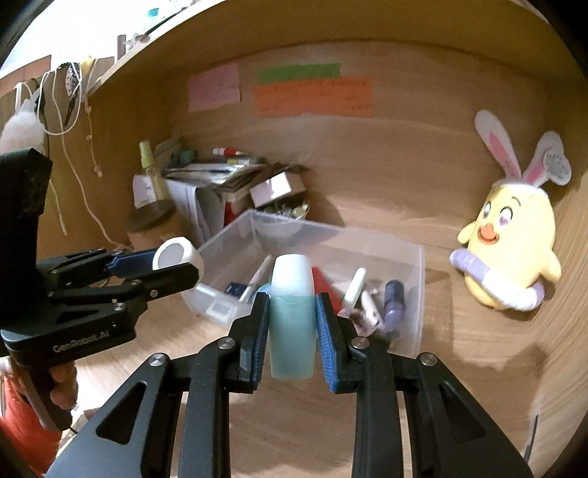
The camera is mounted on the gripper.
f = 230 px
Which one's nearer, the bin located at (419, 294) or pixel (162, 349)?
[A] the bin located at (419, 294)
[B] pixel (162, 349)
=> [A]
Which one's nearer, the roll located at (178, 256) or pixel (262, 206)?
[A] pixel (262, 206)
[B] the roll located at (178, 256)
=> [B]
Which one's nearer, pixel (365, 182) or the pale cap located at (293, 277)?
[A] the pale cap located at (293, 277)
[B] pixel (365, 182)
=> [A]
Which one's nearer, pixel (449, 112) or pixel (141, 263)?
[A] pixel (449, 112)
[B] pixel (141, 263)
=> [B]
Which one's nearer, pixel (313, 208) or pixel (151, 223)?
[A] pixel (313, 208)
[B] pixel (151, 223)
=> [B]
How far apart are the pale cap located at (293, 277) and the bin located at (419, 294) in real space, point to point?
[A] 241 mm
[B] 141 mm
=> [B]
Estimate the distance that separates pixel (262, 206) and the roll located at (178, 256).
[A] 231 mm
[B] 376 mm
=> [A]
